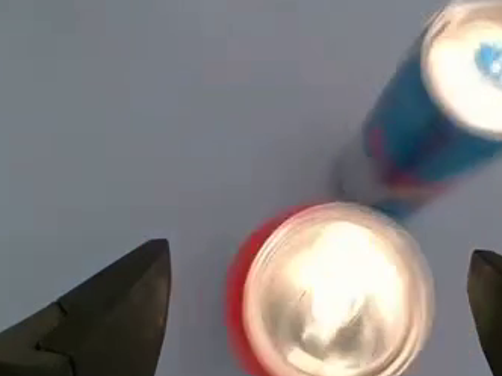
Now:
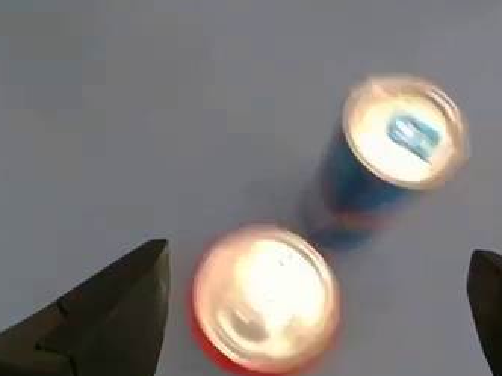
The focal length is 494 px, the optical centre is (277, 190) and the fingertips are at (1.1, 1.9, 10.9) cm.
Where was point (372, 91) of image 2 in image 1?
[458, 16]
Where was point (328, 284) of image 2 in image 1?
[415, 277]
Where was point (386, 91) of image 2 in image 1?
[476, 15]
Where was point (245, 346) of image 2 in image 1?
[302, 364]
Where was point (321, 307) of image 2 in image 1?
[403, 308]
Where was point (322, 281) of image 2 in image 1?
[407, 271]
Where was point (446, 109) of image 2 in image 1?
out of view
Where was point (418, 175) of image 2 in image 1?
out of view
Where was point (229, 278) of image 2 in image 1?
[280, 276]
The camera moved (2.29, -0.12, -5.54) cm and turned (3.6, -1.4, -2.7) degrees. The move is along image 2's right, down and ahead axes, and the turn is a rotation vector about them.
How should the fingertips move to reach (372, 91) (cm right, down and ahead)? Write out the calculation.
Match in image 1: (458, 16)
Lens distortion: small
Without the rotation = (458, 16) rotated by (-3.6, 1.4, 2.7) degrees = (475, 58)
Disparity in x = 475 - 372 = 103 px
Pixels from centre = 475 - 277 = 198 px
Depth = (focal length · move right - pixels from centre · move ahead) / disparity = (494 · 2.29 - 198 · (-5.54)) / 103 = (1131.26 - (-1096.92)) / 103 = 2228.18 / 103 = 21.6 cm
Right of the camera = (x - centre x) · depth / focal length = (372 - 277) · 21.6 / 494 = 4.2 cm
Down from the camera = (y - centre y) · depth / focal length = (91 - 190) · 21.6 / 494 = -4.3 cm
Offset = (right, down, depth) - fingertips = (4.2, -4.3, 21.6) - (1.1, 1.9, 10.9) = (3.1, -6.2, 10.7) cm
Is that point where the fingertips would close? no
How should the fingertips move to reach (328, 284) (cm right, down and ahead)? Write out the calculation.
Match in image 1: (415, 277)
Lens distortion: small
Without the rotation = (415, 277) rotated by (-3.6, 1.4, 2.7) degrees = (425, 317)
Disparity in x = 425 - 328 = 97 px
Pixels from centre = 425 - 277 = 148 px
Depth = (focal length · move right - pixels from centre · move ahead) / disparity = (494 · 2.29 - 148 · (-5.54)) / 97 = (1131.26 - (-819.92)) / 97 = 1951.18 / 97 = 20.1 cm
Right of the camera = (x - centre x) · depth / focal length = (328 - 277) · 20.1 / 494 = 2.1 cm
Down from the camera = (y - centre y) · depth / focal length = (284 - 190) · 20.1 / 494 = 3.8 cm
Offset = (right, down, depth) - fingertips = (2.1, 3.8, 20.1) - (1.1, 1.9, 10.9) = (1.0, 1.9, 9.2) cm
Is that point where the fingertips would close? no
